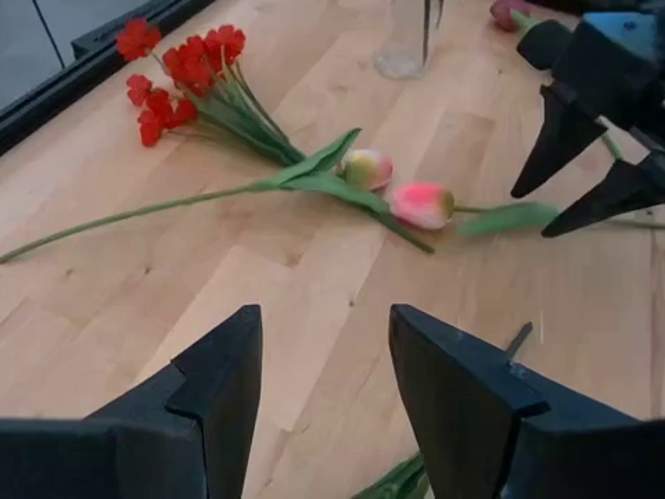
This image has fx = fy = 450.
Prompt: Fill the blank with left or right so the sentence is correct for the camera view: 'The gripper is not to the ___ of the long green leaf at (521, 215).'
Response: right

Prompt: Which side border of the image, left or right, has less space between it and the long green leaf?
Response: right

